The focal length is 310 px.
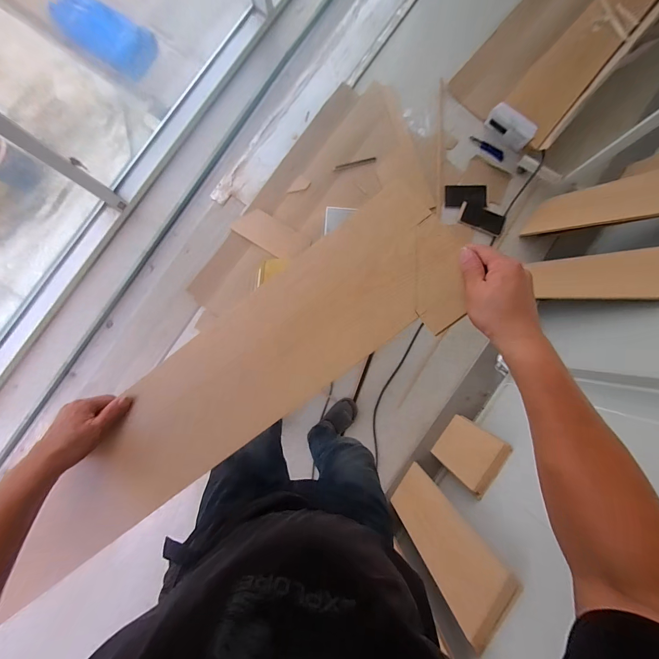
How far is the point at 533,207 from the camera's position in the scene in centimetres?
140.2

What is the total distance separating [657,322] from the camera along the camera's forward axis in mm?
919

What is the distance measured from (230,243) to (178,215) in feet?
0.900

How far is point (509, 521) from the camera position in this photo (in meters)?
0.996

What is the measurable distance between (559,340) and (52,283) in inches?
89.09

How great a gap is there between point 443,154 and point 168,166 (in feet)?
4.219

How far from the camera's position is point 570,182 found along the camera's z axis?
1.350m

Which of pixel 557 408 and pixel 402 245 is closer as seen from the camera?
pixel 557 408

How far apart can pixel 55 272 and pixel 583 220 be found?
2.305 m

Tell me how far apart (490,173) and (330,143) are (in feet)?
2.506

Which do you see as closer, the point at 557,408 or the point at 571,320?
the point at 557,408

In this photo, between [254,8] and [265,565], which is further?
[254,8]

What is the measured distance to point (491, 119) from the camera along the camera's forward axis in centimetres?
140.6

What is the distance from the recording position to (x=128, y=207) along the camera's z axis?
1.376 metres

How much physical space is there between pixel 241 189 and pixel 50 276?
99.6 centimetres

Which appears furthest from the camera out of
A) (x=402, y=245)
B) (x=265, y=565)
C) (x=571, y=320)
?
(x=571, y=320)

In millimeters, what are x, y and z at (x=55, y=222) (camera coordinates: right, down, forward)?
(-1398, -546, 1561)

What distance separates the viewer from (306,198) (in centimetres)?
143.0

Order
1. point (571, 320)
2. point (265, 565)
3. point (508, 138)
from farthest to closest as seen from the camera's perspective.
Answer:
point (508, 138) → point (571, 320) → point (265, 565)

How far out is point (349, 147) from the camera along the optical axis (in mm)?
1421

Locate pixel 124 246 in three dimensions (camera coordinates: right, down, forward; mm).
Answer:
(-957, -386, 1431)

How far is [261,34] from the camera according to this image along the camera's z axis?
1468mm

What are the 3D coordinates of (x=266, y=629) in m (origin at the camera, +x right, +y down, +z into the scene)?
(-0.049, 0.234, 0.239)
